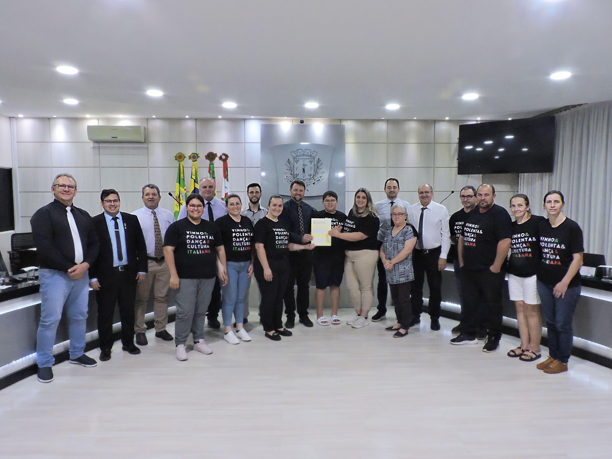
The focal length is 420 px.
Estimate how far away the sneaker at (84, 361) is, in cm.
407.1
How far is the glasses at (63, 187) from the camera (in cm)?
366.2
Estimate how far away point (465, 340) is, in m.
4.460
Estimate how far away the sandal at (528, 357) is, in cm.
411.4
